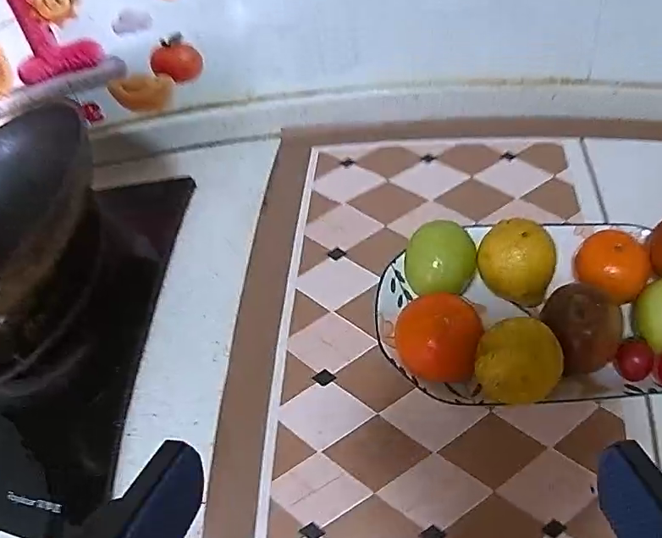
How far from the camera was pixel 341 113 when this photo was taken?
0.549 metres

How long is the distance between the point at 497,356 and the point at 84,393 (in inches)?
13.90

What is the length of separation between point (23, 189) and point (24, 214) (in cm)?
2.7

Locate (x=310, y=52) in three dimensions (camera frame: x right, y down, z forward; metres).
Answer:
(-0.026, -0.223, 0.505)

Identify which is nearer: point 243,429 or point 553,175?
point 243,429

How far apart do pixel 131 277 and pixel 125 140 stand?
0.207 metres

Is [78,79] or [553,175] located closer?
[553,175]

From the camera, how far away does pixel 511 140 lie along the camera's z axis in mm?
508

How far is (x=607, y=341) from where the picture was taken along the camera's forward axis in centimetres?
30.9

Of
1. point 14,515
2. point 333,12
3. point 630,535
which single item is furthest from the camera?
point 333,12

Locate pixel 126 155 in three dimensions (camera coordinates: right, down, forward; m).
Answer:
(-0.263, -0.145, 0.618)

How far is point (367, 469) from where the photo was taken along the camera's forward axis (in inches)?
13.54

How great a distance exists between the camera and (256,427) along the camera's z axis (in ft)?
1.246

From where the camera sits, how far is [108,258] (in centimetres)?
51.5

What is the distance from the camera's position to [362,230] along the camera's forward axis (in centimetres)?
47.2

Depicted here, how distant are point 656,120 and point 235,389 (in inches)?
20.73

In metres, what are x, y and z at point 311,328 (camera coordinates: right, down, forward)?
(-0.016, 0.048, 0.421)

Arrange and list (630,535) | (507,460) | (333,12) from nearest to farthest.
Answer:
(630,535)
(507,460)
(333,12)

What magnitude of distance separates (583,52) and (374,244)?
0.299 m

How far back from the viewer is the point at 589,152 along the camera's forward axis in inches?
18.91

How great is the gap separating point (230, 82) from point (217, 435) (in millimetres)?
368

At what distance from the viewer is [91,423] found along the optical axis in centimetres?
40.4

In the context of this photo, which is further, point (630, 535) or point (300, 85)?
point (300, 85)
